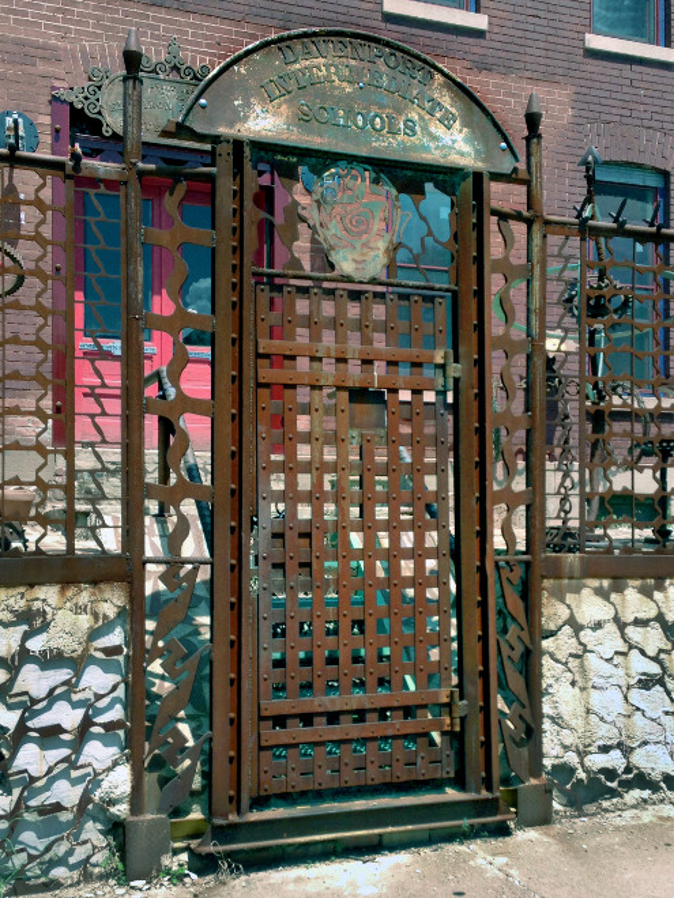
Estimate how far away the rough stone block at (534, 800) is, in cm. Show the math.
Edges: (534, 780), (534, 826)
True span ≈ 22.5 cm
Apparent span = 826 − 780 = 46 px
Focal length ≈ 880 px
Depth = focal length × true span ÷ apparent span = 880 × 22.5 ÷ 46 = 430.4 cm
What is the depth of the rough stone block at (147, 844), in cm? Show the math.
Edges: (147, 814), (147, 881)
True span ≈ 27.5 cm
Apparent span = 881 − 814 = 67 px
Depth = focal length × true span ÷ apparent span = 880 × 27.5 ÷ 67 = 361.2 cm
